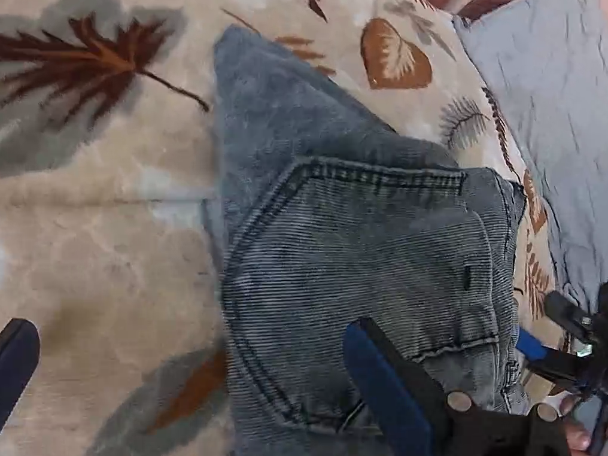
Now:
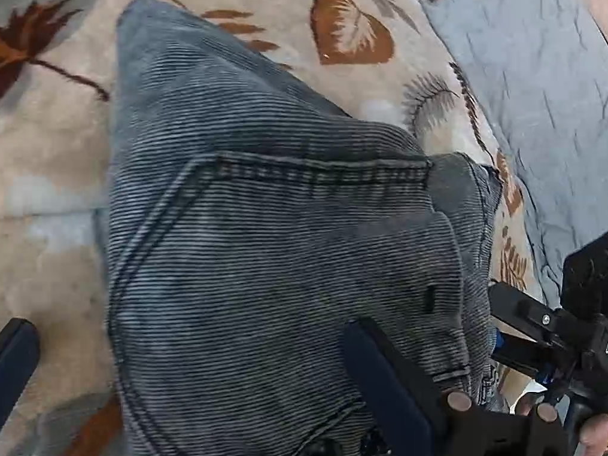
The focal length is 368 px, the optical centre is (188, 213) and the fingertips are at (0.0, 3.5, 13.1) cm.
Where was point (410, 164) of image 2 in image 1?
[449, 173]
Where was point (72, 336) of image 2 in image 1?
[186, 301]
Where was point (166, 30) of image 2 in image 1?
[263, 57]
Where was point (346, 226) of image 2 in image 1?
[402, 220]
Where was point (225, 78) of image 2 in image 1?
[315, 99]
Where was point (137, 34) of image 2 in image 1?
[241, 60]
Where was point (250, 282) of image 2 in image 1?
[336, 256]
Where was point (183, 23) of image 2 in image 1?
[273, 51]
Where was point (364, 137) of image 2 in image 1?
[415, 151]
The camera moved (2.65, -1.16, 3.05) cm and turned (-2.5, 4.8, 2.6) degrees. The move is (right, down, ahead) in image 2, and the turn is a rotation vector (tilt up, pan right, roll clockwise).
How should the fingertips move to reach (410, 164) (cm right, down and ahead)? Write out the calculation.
Same point in image 1: (449, 173)
Lens distortion: too large to triangulate
Estimated depth ≈ 11.6 cm
Right of the camera ≈ 8.1 cm
Down from the camera ≈ -1.8 cm
From the fingertips = (right, down, depth) - fingertips = (8.1, -1.8, 11.6) - (0.0, 3.5, 13.1) = (8.1, -5.3, -1.5) cm
Between the fingers? no
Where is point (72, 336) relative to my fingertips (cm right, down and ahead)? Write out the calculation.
Same point in image 1: (186, 301)
Lens distortion: too large to triangulate
Estimated depth ≈ 11.1 cm
Right of the camera ≈ -3.8 cm
Down from the camera ≈ 4.0 cm
From the fingertips = (right, down, depth) - fingertips = (-3.8, 4.0, 11.1) - (0.0, 3.5, 13.1) = (-3.8, 0.5, -2.0) cm
Between the fingers? maybe
